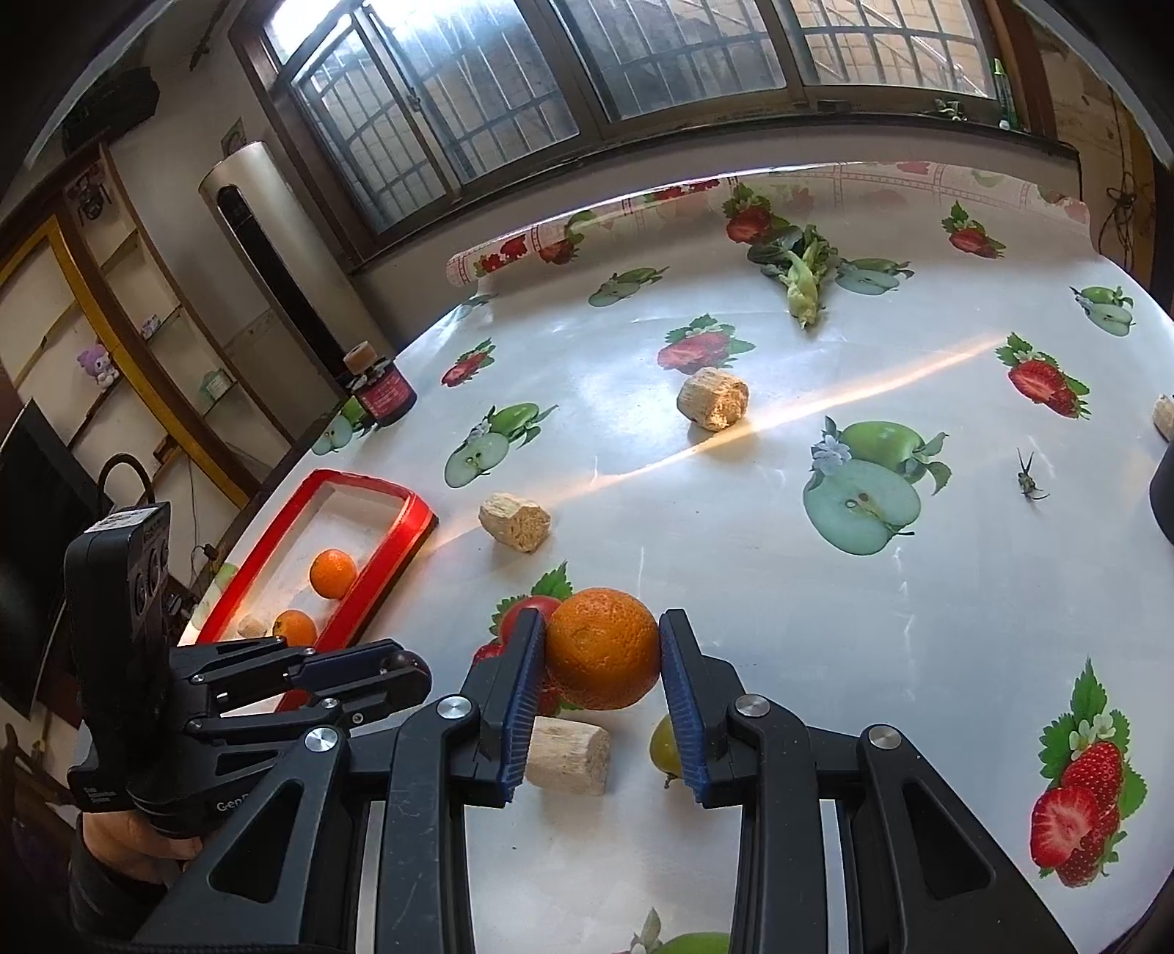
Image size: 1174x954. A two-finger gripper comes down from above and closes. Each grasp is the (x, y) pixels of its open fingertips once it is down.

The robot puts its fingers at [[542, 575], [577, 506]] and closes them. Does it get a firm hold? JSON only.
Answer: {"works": false, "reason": "misses"}

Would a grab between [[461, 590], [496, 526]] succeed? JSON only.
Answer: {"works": false, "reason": "finger_hits_object"}

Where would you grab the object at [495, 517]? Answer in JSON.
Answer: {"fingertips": [[495, 564], [535, 499]]}

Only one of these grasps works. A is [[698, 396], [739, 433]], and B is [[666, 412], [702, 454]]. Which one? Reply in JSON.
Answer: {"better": "A", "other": "slips"}

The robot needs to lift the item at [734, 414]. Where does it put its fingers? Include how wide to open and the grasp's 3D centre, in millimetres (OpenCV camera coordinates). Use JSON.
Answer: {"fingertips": [[658, 426], [774, 403]], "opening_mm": 72, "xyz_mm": [70, -54, 259]}

